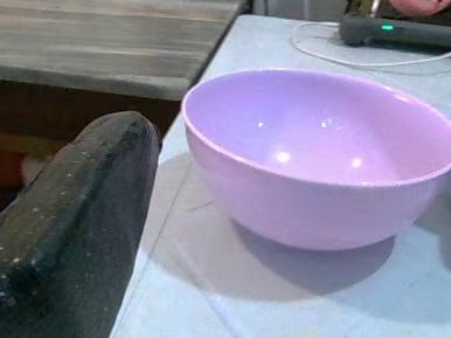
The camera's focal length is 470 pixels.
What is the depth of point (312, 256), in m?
0.237
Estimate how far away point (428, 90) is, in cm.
49.4
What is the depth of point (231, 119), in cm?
28.0
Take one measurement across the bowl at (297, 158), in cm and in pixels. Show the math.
Real size ≈ 11.0 cm
Edges: (190, 149), (449, 172)
Apparent size = √((449 - 190)² + (172 - 149)²) = 260 px
